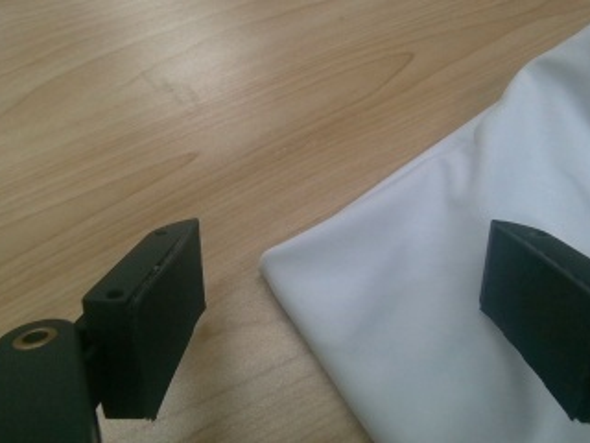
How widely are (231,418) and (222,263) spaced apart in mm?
42

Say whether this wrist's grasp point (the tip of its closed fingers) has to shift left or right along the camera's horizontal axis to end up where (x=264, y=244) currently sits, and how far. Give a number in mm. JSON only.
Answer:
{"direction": "left", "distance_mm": 22}

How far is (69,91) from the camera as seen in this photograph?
6.17 inches

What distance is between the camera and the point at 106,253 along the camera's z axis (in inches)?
4.80

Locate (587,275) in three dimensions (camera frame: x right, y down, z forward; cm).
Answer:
(4.9, 0.9, 6.4)

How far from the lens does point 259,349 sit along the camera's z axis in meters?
0.107

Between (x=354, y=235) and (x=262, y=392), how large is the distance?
4.6 centimetres

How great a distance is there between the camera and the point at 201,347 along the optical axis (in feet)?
0.352

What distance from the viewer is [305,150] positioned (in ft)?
0.461

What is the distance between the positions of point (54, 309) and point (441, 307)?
0.104 m

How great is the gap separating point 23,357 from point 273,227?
0.249 ft

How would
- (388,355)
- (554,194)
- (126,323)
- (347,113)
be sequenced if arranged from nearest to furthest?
(126,323) → (388,355) → (554,194) → (347,113)

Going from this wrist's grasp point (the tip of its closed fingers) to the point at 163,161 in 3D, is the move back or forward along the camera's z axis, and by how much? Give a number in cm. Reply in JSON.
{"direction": "forward", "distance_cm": 2.6}

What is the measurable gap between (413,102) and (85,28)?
144 mm

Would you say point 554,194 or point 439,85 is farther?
point 439,85

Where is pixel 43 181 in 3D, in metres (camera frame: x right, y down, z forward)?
(-0.084, -0.013, 0.135)

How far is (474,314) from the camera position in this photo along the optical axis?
90 millimetres

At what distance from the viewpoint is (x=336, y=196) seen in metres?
0.131

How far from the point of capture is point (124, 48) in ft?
0.554

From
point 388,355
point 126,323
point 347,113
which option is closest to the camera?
point 126,323

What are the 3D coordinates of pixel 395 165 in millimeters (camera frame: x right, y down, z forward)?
(35, -19, 137)

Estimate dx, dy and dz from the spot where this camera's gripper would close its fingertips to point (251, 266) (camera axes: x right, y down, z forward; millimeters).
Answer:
(-26, 6, 6)

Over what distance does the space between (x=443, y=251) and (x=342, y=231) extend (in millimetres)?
25

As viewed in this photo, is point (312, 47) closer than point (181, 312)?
No

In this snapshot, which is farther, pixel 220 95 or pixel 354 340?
pixel 220 95

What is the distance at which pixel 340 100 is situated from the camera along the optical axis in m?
0.153

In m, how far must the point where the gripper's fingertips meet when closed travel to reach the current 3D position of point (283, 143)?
0.049
